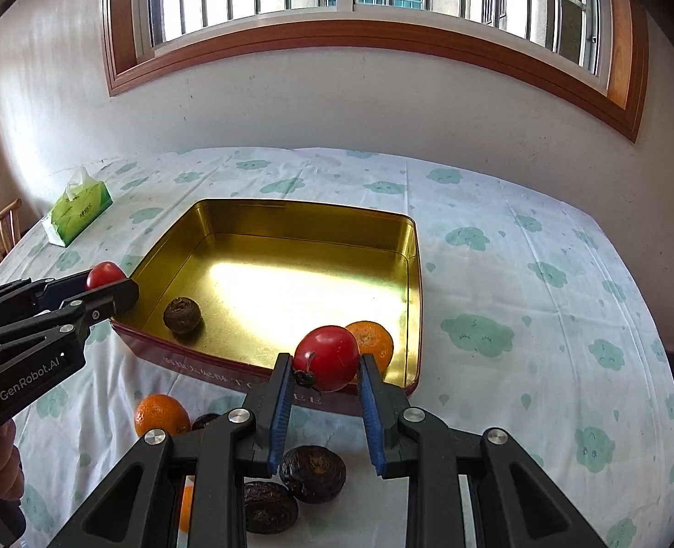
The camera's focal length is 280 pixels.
Question: So how far away from us is the surface at column 288, row 295 in this picture? No need to be exact.
Answer: around 10 inches

Question: Along the viewing direction, how far away is the surface at column 386, row 268? No need to be exact.
Answer: around 11 inches

Question: depth of the surface at column 414, row 112
No need to be exact.
Answer: around 21 inches

Question: Could you estimate how far the surface at column 269, row 406 is from the camera? No need to be exact.
Answer: around 3 inches

Question: Compared with the surface at column 323, row 90, is the surface at column 107, row 412 closer to the camera?
Answer: yes

